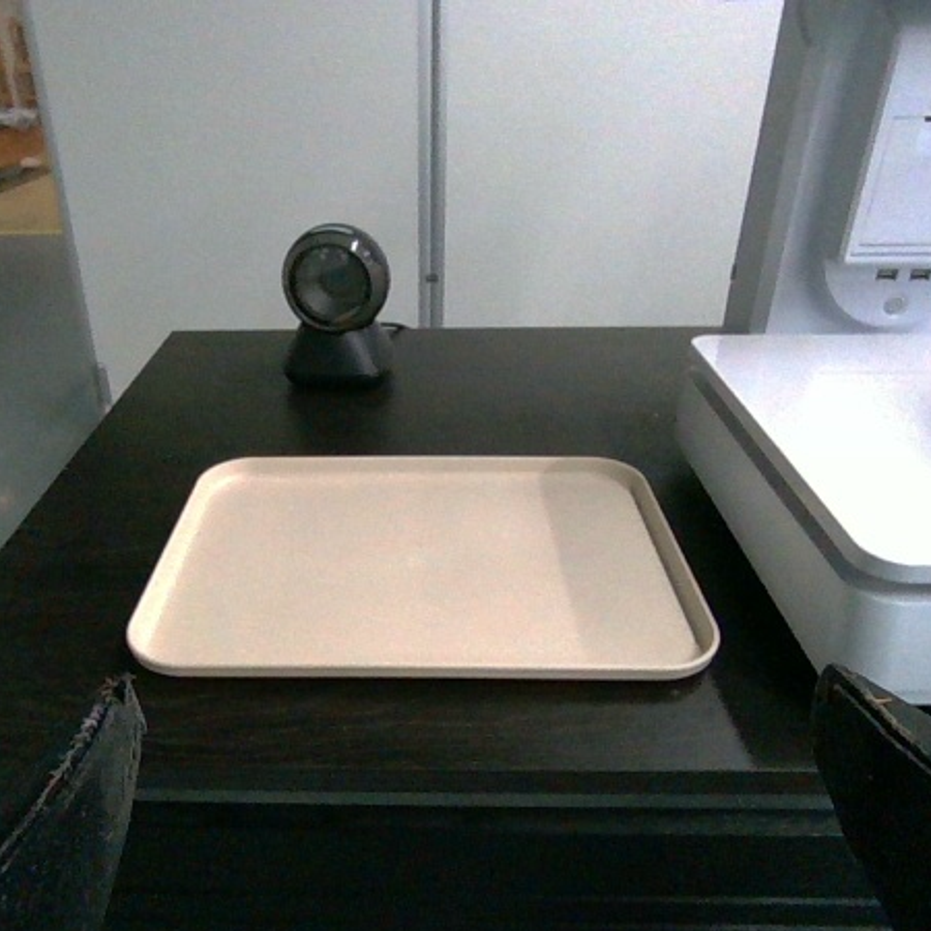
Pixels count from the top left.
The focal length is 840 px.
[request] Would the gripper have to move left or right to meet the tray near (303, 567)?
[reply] Left
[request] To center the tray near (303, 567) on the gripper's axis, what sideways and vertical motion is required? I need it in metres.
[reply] Left by 0.064 m, down by 0.212 m
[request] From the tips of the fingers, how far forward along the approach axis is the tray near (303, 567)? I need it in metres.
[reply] 0.341 m
